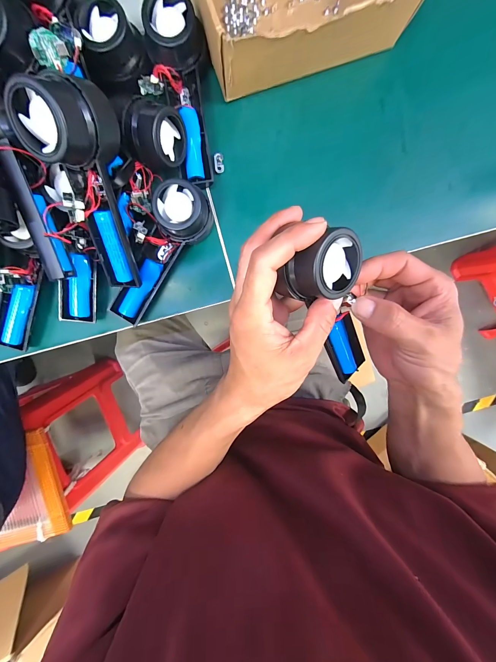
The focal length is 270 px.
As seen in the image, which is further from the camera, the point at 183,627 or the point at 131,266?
the point at 131,266

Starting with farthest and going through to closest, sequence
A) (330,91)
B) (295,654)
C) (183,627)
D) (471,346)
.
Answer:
(471,346)
(330,91)
(183,627)
(295,654)

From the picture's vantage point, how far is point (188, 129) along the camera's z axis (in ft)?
0.92

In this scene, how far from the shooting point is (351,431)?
42.6 centimetres

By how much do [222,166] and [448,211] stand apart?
0.888ft

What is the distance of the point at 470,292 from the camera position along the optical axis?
1.00m

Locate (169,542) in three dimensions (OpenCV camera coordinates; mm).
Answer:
(-67, 179, 224)

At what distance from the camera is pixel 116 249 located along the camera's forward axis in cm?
25.4

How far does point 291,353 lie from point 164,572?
192 millimetres

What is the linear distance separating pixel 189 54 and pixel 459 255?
111.8cm

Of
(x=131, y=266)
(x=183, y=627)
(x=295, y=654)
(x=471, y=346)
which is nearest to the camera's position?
(x=295, y=654)

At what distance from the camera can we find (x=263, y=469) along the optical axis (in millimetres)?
295

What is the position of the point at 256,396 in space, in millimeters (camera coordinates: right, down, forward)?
(7, 52, 209)

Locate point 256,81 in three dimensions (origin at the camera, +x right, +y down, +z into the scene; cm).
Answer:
(0.9, -25.8, 27.5)

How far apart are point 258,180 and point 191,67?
0.401 feet

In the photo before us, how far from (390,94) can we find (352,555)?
45.7 cm

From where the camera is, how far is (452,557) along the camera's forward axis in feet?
0.63

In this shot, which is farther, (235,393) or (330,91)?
(330,91)

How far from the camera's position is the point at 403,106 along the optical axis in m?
0.31

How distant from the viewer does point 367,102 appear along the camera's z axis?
305 mm

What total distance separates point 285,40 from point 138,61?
14.6 centimetres

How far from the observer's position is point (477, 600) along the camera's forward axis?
0.17m

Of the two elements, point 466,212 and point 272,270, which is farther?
point 466,212
